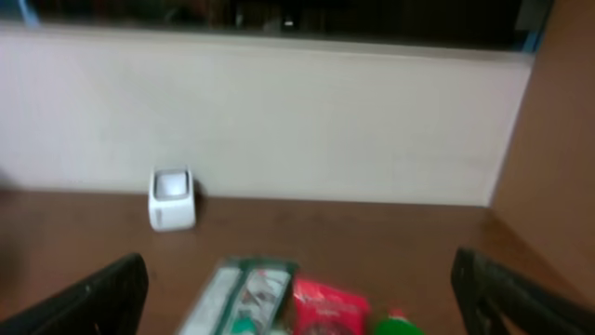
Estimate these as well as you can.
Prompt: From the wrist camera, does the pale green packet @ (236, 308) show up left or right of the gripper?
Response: Left, no doubt.

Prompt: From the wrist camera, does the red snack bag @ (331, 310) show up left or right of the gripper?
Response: Right, no doubt.

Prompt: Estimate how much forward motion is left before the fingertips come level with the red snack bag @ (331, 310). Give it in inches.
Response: Still 9.0in.

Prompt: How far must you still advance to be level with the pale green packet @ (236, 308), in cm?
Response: That'd be 23.0cm.

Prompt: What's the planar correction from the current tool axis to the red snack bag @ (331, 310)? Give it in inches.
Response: Go 2.0in to the right and 11.4in down.

